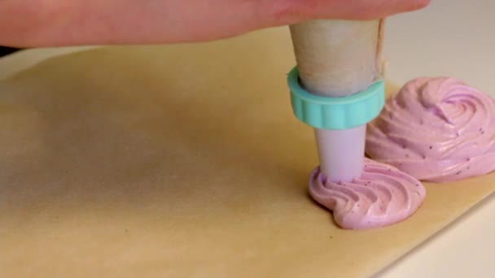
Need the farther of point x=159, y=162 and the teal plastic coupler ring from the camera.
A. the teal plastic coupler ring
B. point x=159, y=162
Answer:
B
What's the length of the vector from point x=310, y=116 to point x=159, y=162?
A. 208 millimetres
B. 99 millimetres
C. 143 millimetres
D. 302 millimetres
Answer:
B
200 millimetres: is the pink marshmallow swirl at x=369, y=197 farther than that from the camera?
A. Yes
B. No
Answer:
A
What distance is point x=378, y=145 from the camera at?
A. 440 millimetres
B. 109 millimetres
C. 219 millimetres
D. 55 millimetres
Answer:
A
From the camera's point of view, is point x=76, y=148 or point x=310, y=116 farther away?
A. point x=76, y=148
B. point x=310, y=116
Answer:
A
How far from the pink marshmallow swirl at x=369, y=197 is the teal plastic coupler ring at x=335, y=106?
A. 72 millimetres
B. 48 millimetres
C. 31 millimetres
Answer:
B
